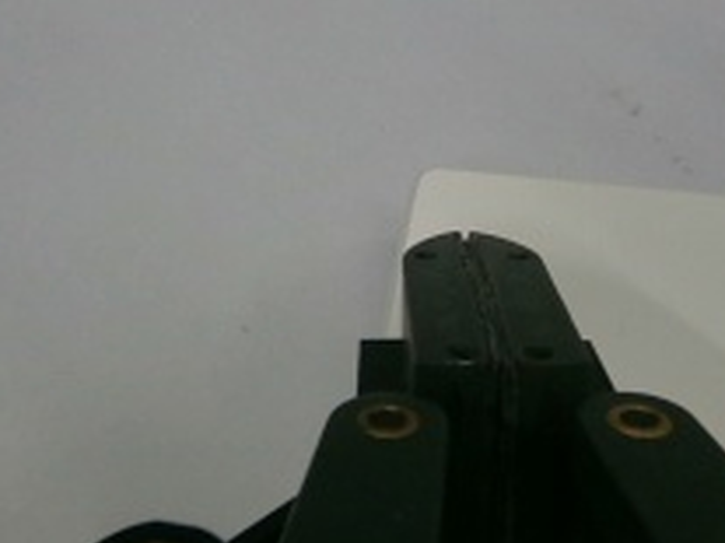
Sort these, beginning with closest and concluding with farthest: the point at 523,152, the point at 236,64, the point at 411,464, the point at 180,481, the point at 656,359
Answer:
the point at 411,464
the point at 656,359
the point at 180,481
the point at 523,152
the point at 236,64

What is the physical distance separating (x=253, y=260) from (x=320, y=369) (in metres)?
0.027

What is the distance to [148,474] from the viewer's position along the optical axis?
13.5 cm

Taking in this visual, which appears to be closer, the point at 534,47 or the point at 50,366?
the point at 50,366

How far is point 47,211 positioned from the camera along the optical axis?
0.166 meters

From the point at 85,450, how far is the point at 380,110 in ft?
0.294

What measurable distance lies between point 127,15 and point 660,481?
17.4 centimetres

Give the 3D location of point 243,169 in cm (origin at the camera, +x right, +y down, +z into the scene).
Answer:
(-2.5, -2.2, 16.4)

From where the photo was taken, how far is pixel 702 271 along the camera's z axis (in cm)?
11.3

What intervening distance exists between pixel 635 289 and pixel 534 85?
0.066 meters

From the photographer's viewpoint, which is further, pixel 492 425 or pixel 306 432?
pixel 306 432

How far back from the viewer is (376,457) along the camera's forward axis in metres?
0.066

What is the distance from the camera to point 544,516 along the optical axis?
0.253 feet

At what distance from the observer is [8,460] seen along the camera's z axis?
140 millimetres

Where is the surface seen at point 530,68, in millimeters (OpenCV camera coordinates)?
(37, -45, 166)

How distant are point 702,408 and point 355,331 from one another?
0.205ft

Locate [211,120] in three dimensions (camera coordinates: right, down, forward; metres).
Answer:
(-0.033, -0.034, 0.171)

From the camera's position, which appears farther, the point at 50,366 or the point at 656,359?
the point at 50,366

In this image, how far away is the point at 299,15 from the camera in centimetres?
18.3

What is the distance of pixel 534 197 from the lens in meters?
0.123

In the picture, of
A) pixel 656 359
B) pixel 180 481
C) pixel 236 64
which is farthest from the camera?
pixel 236 64

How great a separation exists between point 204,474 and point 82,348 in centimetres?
3.7

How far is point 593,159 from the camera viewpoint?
0.153 m
